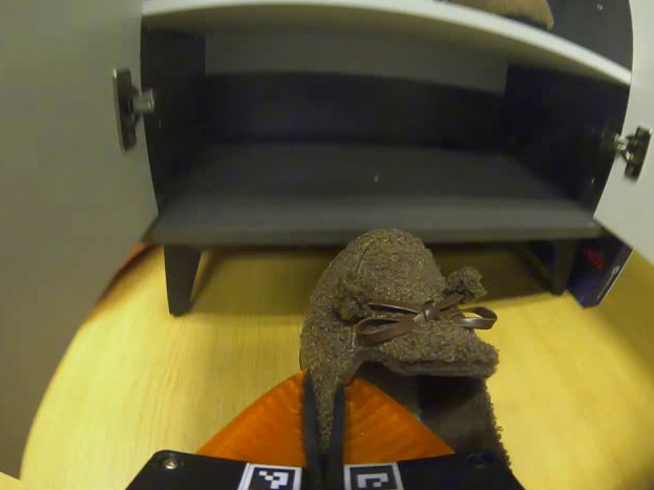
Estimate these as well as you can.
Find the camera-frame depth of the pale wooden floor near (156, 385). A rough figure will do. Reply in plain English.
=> The pale wooden floor near (156, 385) appears at a camera distance of 24 centimeters.
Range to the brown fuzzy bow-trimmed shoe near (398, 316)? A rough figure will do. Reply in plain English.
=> Measured from the camera, the brown fuzzy bow-trimmed shoe near (398, 316) is 13 centimeters away.
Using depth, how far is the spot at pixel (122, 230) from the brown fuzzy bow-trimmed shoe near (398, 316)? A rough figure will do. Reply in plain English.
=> The distance of the spot at pixel (122, 230) from the brown fuzzy bow-trimmed shoe near (398, 316) is about 17 centimeters.
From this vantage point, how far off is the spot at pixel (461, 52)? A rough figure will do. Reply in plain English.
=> The range from the camera to the spot at pixel (461, 52) is 39 centimeters.
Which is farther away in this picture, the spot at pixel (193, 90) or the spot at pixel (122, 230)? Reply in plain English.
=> Comparing the spot at pixel (193, 90) with the spot at pixel (122, 230), the object at greater depth is the spot at pixel (193, 90).
